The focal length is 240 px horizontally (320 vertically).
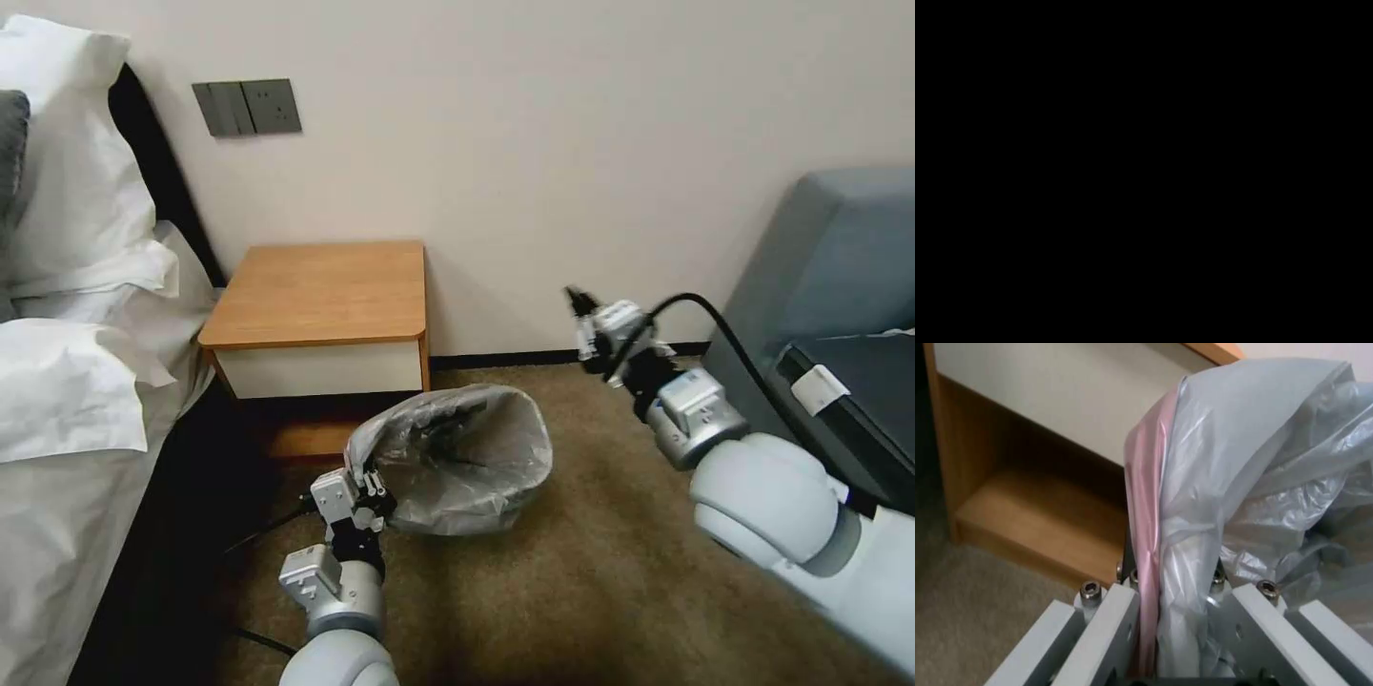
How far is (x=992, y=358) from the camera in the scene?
319 mm

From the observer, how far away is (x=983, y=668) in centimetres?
41.3

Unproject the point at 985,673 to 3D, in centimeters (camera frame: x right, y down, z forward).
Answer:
(-27.4, 20.6, 40.9)

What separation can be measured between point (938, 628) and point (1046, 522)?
0.771 feet

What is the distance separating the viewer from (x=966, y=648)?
41.9 centimetres

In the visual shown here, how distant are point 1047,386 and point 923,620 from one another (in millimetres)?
381

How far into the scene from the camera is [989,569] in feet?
1.640

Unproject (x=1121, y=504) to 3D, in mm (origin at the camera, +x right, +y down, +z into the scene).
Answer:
(-61, -19, 664)

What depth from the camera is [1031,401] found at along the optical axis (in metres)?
0.343

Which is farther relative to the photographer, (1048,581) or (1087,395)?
(1048,581)

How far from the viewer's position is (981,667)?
412mm

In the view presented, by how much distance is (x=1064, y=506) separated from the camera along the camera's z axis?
58.7 centimetres

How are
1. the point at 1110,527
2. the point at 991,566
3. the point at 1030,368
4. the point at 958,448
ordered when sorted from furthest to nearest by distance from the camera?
the point at 1110,527 → the point at 991,566 → the point at 958,448 → the point at 1030,368

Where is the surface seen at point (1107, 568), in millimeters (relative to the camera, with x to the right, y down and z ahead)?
(-83, 92, 551)

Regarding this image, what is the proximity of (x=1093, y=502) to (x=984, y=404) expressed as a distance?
281 millimetres

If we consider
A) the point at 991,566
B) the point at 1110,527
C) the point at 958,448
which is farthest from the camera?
the point at 1110,527

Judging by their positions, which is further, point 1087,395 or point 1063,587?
point 1063,587

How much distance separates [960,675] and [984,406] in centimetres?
36.1

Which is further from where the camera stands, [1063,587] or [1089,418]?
[1063,587]

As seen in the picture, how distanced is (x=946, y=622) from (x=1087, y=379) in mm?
411

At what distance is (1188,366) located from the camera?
0.926 ft

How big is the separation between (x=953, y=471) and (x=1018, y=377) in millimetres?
216

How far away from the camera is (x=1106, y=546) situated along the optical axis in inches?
22.96
